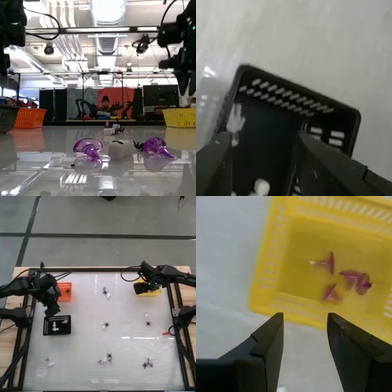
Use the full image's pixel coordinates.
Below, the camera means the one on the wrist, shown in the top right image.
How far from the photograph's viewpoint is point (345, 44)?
1.015 ft

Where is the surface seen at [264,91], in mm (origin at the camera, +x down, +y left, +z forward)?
(-5, 24, 226)

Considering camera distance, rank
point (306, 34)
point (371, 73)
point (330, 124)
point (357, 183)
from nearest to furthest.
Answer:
point (357, 183)
point (330, 124)
point (306, 34)
point (371, 73)

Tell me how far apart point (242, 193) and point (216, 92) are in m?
0.090

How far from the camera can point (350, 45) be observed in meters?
0.312

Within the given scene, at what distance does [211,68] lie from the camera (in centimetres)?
23.5

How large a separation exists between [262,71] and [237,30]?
6.8cm

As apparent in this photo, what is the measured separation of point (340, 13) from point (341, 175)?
0.256 meters

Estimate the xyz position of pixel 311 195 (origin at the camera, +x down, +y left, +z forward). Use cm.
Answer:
(3.0, -0.5, 9.0)

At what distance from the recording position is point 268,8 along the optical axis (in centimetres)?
26.3

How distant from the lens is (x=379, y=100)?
0.334 meters

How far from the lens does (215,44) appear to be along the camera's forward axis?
236 mm

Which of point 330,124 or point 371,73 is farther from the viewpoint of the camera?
point 371,73

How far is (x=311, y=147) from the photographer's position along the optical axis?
9.4cm

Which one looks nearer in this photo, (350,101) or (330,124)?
(330,124)

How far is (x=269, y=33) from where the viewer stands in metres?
0.264

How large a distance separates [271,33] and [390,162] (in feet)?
0.645

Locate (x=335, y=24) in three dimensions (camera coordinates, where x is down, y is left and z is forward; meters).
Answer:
(-0.075, -0.041, 0.303)

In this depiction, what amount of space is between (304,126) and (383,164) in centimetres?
11.4

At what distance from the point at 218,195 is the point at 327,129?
196 millimetres

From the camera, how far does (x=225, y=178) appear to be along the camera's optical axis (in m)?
0.079

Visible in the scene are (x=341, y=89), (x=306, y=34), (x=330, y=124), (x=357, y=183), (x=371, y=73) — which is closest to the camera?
(x=357, y=183)

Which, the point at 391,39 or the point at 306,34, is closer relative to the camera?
the point at 306,34
